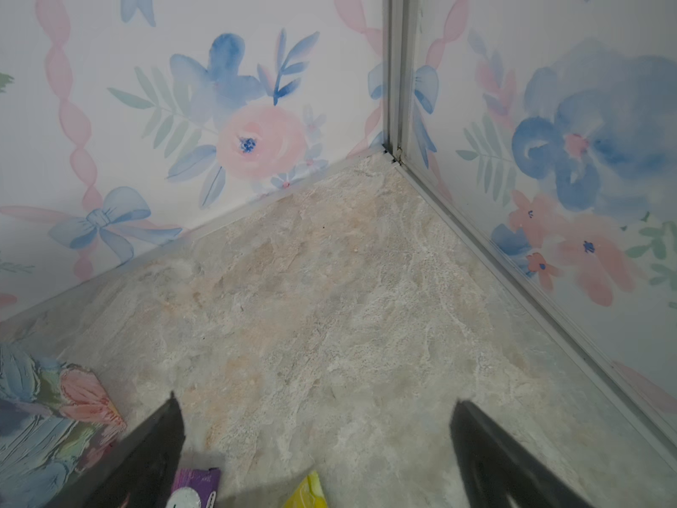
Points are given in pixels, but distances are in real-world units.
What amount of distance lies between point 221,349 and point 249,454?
0.396ft

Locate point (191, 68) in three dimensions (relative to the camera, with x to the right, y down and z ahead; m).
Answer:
(-0.187, -0.219, 0.346)

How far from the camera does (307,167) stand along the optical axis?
0.519 m

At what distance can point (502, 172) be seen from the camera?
373mm

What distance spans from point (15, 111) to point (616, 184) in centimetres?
61.6

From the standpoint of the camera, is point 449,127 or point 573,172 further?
point 449,127

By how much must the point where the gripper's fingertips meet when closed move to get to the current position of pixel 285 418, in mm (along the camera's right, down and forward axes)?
(-51, 119, 215)

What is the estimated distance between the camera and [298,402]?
31.6 centimetres

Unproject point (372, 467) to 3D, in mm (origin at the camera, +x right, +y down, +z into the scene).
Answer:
(32, 194, 278)

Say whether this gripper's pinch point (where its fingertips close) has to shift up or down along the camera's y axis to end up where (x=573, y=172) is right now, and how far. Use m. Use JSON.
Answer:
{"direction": "up", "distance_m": 0.124}

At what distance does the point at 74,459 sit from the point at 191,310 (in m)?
0.184

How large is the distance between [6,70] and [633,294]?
0.667 m

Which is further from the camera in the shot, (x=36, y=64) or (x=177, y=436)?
(x=36, y=64)

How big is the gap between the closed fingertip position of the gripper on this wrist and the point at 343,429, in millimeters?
238

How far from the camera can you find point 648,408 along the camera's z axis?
0.308 metres

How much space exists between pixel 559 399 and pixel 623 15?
299 millimetres

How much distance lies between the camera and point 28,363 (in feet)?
0.905

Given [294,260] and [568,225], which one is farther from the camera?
[294,260]

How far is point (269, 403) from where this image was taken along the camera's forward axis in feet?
1.047

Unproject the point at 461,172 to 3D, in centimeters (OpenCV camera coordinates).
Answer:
(18.1, -11.5, 44.1)

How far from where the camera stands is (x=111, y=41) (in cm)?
29.8

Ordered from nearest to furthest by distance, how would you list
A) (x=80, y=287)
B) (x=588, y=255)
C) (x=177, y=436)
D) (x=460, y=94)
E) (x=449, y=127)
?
(x=177, y=436) → (x=588, y=255) → (x=460, y=94) → (x=449, y=127) → (x=80, y=287)

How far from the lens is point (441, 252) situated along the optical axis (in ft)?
1.289

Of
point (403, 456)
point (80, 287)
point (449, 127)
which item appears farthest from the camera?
point (80, 287)

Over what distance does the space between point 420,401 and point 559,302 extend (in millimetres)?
224

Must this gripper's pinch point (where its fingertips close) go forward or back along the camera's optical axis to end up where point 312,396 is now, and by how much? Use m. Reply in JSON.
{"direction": "forward", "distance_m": 0.224}

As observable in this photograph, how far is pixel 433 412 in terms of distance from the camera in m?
0.297
